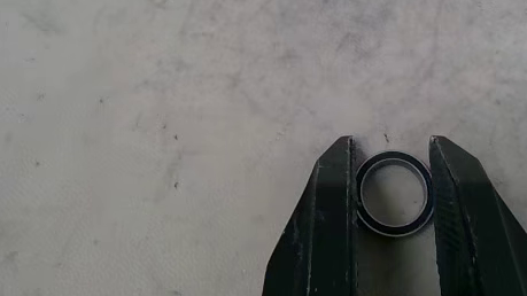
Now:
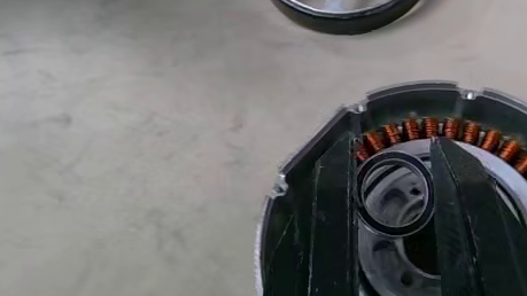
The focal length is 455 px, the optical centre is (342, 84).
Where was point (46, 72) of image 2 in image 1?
out of view
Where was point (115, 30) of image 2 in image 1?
out of view
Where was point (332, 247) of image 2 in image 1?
on the gripper
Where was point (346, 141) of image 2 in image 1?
on the gripper
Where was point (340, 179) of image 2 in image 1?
on the gripper
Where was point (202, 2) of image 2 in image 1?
out of view
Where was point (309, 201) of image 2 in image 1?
on the gripper
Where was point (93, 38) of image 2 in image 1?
out of view
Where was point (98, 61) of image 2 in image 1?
out of view
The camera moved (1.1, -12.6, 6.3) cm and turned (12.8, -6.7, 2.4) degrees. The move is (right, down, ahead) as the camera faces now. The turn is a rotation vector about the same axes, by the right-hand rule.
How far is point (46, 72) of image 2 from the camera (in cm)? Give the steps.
In image 1: out of view, so can't triangulate
Estimated depth ~ 18.9 cm
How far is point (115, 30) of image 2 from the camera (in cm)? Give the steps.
In image 1: out of view, so can't triangulate
Estimated depth ~ 19.8 cm
